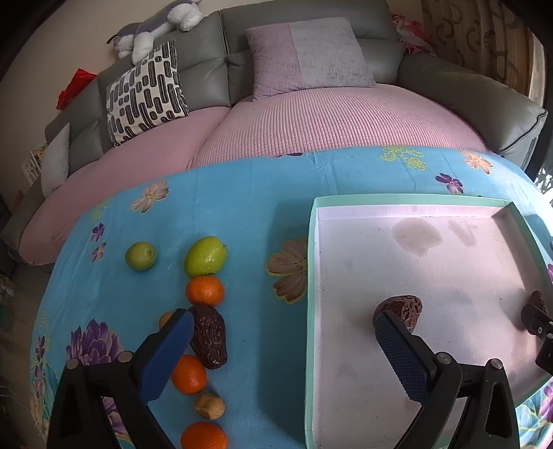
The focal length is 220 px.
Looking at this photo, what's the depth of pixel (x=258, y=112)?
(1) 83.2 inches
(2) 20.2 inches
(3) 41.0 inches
(2)
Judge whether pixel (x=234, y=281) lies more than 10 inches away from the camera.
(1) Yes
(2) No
(2)
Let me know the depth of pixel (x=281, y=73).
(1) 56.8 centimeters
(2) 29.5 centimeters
(1)
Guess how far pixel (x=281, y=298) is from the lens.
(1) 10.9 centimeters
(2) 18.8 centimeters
(2)
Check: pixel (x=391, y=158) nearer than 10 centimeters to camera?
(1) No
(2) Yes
(1)
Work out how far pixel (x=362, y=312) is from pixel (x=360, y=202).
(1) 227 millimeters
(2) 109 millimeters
(2)
